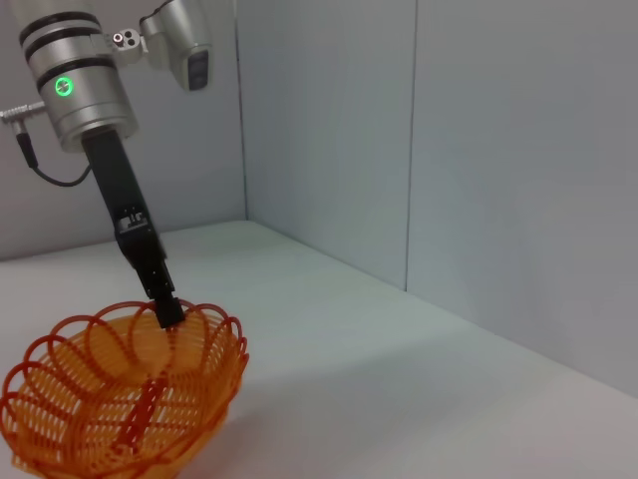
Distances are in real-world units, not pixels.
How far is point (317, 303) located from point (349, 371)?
0.470 feet

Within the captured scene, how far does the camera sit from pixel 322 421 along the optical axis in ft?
1.442

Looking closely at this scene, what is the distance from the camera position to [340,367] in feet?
1.680

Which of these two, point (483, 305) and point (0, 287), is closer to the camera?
point (483, 305)

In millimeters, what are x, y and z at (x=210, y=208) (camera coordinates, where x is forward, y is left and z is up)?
(932, 177, 50)

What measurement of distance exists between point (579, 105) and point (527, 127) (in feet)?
0.158

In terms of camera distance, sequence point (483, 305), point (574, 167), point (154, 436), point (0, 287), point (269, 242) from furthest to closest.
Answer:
point (269, 242) → point (0, 287) → point (483, 305) → point (574, 167) → point (154, 436)

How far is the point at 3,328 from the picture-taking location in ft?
1.963

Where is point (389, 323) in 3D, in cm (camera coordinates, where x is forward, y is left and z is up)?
(59.2, -6.2, -8.2)

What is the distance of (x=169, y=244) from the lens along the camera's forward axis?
84.8cm

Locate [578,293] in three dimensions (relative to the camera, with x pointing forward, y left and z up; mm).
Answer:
(486, -202, -42)

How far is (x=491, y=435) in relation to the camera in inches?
16.55

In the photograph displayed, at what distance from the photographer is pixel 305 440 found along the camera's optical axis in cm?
41.9

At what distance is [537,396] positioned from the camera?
0.467 m

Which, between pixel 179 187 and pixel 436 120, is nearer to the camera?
pixel 436 120

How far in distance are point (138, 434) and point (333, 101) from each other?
17.76 inches

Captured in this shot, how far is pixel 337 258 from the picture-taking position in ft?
2.533

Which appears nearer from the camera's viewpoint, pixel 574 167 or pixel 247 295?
pixel 574 167

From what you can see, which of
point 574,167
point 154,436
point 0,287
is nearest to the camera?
point 154,436

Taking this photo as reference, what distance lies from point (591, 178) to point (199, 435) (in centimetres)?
33.2

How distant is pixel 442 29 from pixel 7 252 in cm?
60.7

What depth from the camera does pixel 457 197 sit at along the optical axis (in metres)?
0.573

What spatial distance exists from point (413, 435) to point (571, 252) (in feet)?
0.636
